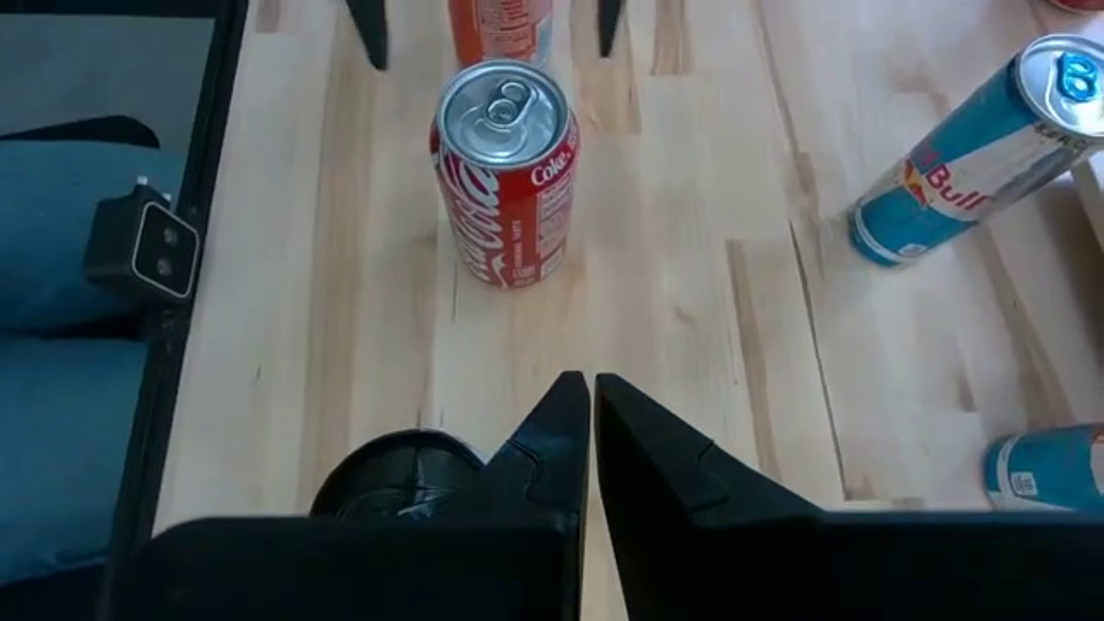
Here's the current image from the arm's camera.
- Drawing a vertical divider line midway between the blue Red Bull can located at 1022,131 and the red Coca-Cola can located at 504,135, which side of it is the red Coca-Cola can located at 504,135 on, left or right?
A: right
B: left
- B
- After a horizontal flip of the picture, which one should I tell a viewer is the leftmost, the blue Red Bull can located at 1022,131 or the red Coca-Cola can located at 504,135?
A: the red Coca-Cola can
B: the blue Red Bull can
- B
